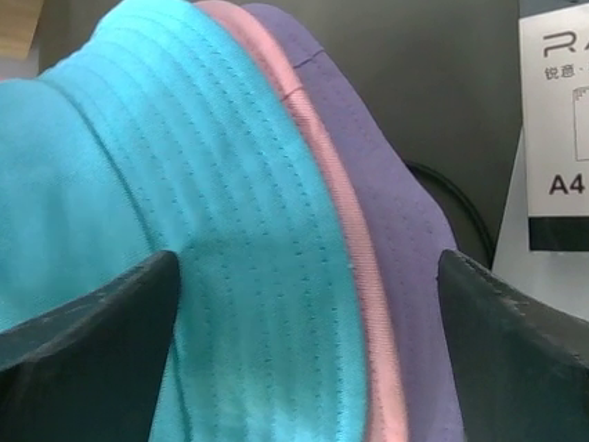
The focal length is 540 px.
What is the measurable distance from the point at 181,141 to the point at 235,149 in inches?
0.63

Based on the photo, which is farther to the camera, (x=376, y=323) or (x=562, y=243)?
(x=562, y=243)

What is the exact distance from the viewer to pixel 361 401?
143mm

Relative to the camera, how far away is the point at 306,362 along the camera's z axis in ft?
0.478

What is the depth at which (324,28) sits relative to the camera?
35.5cm

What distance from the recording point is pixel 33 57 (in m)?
0.931

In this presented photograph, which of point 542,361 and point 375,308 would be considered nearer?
point 542,361

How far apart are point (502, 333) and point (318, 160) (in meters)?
0.069

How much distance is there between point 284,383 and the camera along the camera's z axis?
0.483 ft

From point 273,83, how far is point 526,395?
0.104 m

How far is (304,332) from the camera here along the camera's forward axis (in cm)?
14.5

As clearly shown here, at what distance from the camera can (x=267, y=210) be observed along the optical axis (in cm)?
14.8

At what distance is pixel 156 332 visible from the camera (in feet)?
0.429

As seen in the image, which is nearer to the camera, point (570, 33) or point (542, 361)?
point (542, 361)

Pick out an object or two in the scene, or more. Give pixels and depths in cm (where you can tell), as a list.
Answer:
- lavender hat (397,270)
- coral hat (347,270): 14.3 cm

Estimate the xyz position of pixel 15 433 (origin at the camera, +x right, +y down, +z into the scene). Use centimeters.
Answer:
(-3.5, 2.7, 7.1)

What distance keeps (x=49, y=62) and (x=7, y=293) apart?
0.795 meters

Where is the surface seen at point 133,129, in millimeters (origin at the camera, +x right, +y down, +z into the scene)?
(-47, -27, 159)
